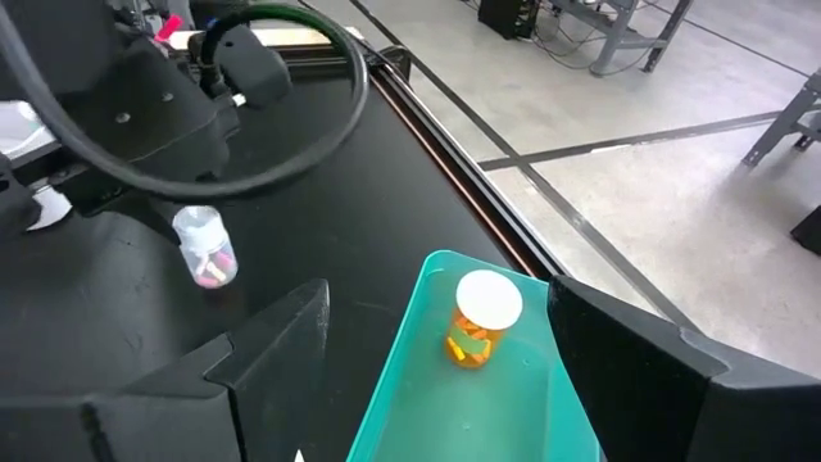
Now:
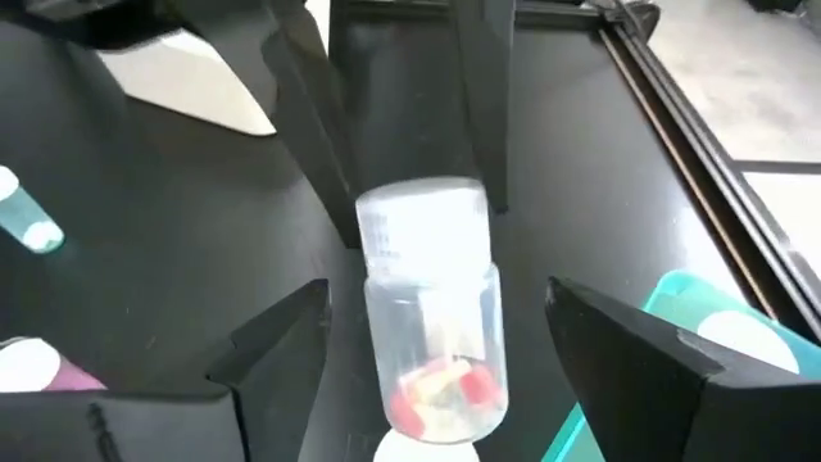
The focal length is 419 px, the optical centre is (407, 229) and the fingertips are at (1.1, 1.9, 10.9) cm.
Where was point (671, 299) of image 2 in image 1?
[442, 274]
